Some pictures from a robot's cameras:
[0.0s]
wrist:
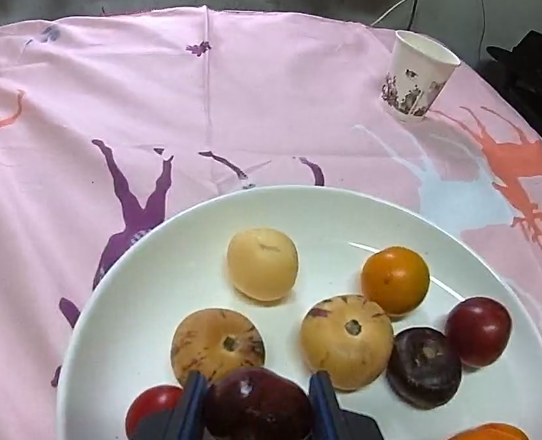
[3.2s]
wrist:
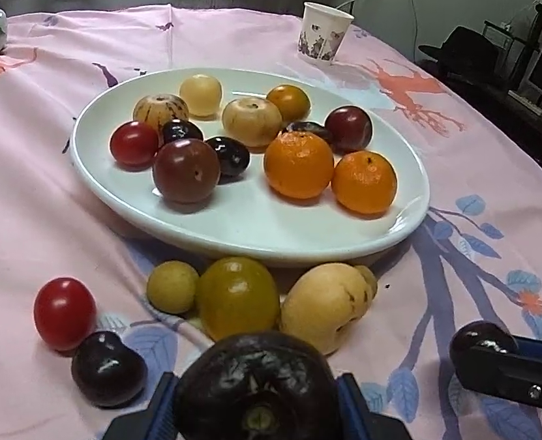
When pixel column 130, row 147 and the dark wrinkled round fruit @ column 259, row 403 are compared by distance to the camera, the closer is the dark wrinkled round fruit @ column 259, row 403.
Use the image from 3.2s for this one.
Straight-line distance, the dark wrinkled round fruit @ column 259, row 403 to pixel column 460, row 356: 10.3 cm.
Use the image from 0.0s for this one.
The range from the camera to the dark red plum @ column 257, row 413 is 9.9 cm.
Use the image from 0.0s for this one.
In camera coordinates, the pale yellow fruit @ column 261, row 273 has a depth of 19.6 cm.
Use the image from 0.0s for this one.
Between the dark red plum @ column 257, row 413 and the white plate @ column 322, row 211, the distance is 15.8 cm.
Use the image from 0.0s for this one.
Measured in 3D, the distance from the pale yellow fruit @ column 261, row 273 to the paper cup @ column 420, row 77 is 28.1 cm.
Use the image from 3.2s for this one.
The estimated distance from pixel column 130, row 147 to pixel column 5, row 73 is 28.3 cm.
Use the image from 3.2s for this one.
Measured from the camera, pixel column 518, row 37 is 124.9 cm away.
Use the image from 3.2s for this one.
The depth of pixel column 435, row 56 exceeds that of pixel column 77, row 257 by 104.1 cm.
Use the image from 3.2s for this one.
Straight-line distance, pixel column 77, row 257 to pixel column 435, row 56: 138.2 cm.
